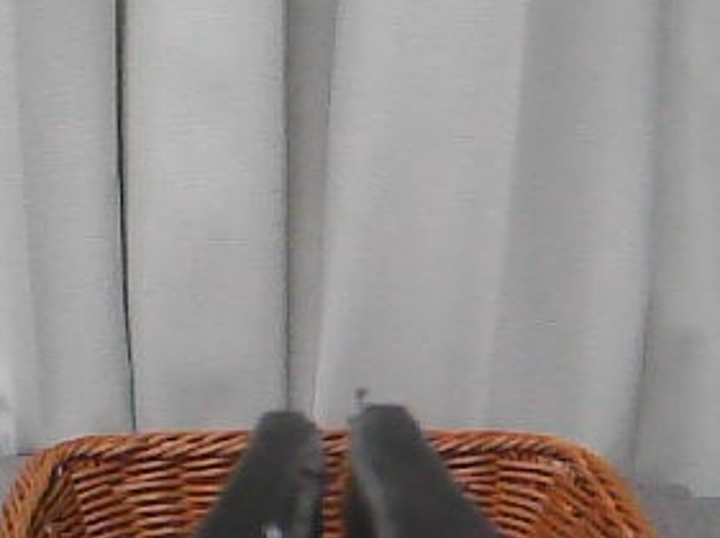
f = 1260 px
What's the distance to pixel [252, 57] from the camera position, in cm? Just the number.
60.4
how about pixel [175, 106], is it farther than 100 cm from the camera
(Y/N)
N
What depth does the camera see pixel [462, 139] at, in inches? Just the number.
24.3
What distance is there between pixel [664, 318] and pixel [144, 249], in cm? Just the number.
27.4
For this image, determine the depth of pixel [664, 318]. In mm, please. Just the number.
673
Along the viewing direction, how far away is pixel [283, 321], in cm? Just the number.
65.1
